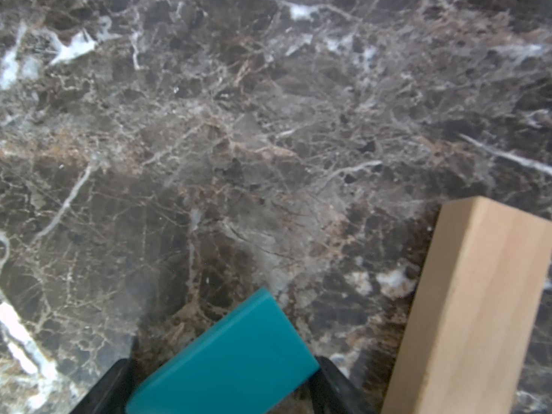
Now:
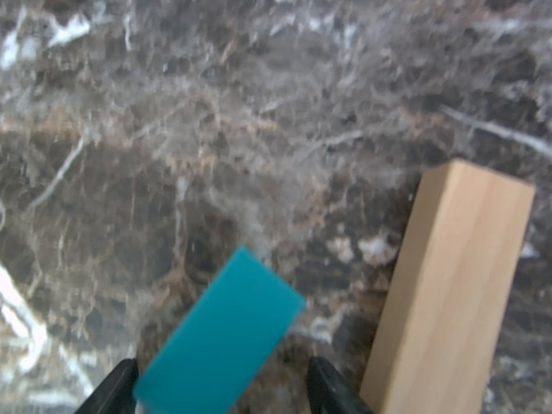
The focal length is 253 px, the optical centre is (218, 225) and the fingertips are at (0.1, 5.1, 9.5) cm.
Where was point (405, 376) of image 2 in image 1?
out of view
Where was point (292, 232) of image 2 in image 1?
[309, 265]
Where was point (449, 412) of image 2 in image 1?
out of view
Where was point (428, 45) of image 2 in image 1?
[449, 69]
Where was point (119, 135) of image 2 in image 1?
[128, 162]
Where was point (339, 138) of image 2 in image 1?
[358, 166]
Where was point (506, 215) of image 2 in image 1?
[529, 254]
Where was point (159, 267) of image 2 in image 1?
[173, 302]
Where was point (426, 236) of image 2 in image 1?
[449, 275]
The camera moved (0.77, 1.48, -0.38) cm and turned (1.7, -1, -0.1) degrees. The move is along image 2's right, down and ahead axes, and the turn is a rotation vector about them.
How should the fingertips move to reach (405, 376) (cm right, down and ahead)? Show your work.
Same point in image 1: out of view, so can't triangulate
Estimated depth ≈ 8.4 cm
Right of the camera ≈ 6.3 cm
Down from the camera ≈ 4.7 cm
Offset = (right, down, depth) - fingertips = (6.3, 4.7, 8.4) - (0.1, 5.1, 9.5) = (6.2, -0.4, -1.1) cm
Between the fingers? no
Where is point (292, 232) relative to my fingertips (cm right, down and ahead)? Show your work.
Same point in image 1: (309, 265)
Lens distortion: small
With the camera's turn undone = (309, 265) rotated by (-1.7, 1, 0.1) degrees = (314, 273)
Parallax in y = 273 - 232 = 41 px
Pixels from centre = 273 - 225 = 48 px
Depth = (focal length · move down - pixels from centre · move ahead) / parallax = (253 · 1.48 - 48 · (-0.38)) / 41 = (374.44 - (-18.24)) / 41 = 392.68 / 41 = 9.6 cm
Right of the camera = (x - centre x) · depth / focal length = (292 - 218) · 9.6 / 253 = 2.8 cm
Down from the camera = (y - centre y) · depth / focal length = (232 - 225) · 9.6 / 253 = 0.3 cm
Offset = (right, down, depth) - fingertips = (2.8, 0.3, 9.6) - (0.1, 5.1, 9.5) = (2.7, -4.8, 0.1) cm
Between the fingers? no
